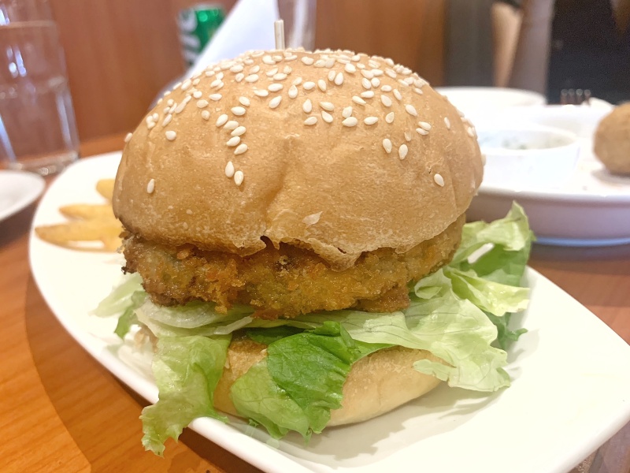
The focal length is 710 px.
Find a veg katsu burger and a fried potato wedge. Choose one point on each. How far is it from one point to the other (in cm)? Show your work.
Veg katsu burger: pixel (299, 239), depth ~ 21.4 cm
Fried potato wedge: pixel (83, 233), depth ~ 31.5 cm
Gap in the image plane ~ 9.8 cm
Depth gap = 31.5 - 21.4 = 10.1 cm
Total distance = sqrt(gap in the image plane**2 + depth gap**2) = sqrt(9.8**2 + 10.1**2) = 14.1 cm
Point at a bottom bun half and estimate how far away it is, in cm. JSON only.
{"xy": [359, 387], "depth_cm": 22.1}
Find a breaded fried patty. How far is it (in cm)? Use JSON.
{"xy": [287, 277], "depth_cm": 22.0}
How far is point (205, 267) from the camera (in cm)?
22.4
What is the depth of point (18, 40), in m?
0.449
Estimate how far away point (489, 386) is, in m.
0.226
